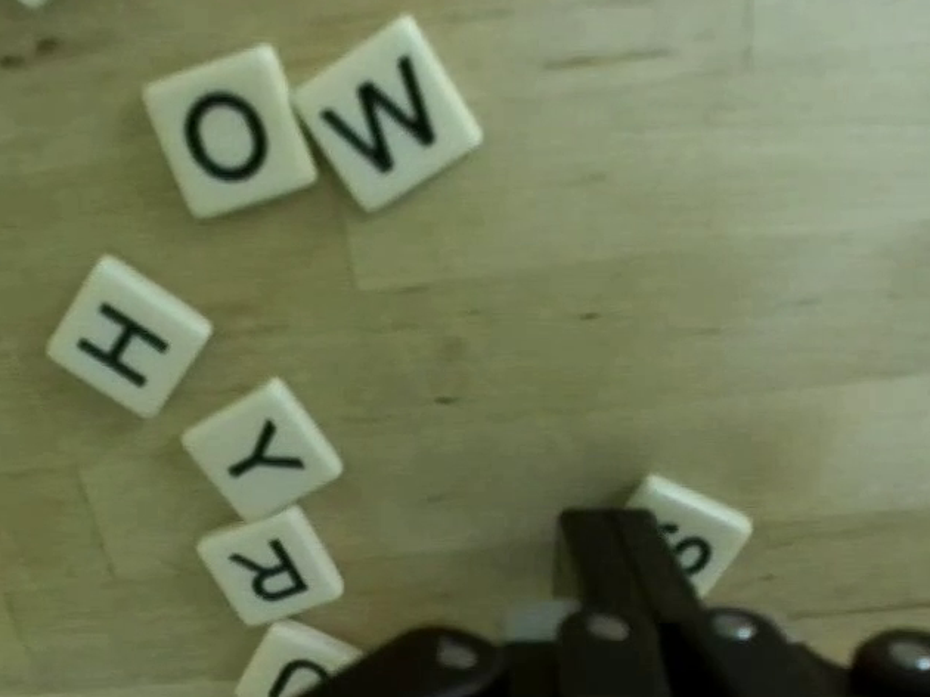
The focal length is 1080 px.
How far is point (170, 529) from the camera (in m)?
0.18
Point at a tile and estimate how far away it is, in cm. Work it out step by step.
Location: (380, 105)
Endpoints: (347, 55), (429, 177)
Size in the image = √((429 − 347)² + (177 − 55)²) = 147 px
True size ≈ 1.9 cm
Distance from the camera = focal length × true size ÷ size in the image = 1080 × 1.9 ÷ 147 = 14.0 cm
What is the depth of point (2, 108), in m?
0.15
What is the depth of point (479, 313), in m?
0.16
